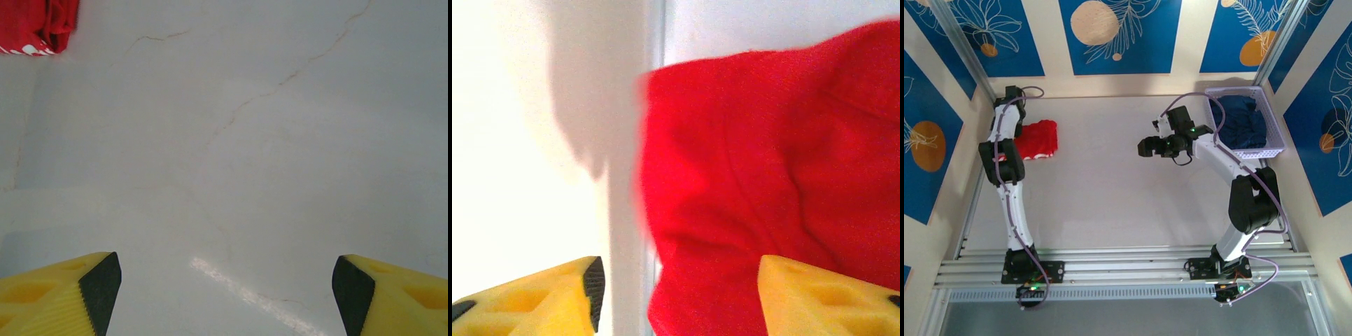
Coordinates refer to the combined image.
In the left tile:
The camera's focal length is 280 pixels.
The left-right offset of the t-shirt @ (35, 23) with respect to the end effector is 240 mm left.
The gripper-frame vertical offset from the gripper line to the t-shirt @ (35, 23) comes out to 80 mm up.
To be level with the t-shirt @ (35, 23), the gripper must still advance 316 mm.
